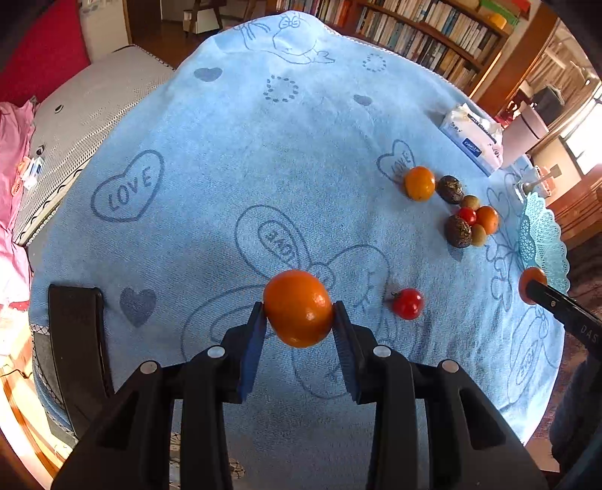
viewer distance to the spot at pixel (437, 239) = 23.1 centimetres
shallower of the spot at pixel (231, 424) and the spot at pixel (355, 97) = the spot at pixel (231, 424)
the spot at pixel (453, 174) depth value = 27.2 centimetres
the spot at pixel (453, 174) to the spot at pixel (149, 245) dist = 38.2 centimetres
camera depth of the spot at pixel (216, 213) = 19.5 centimetres
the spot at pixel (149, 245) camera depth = 16.4 centimetres
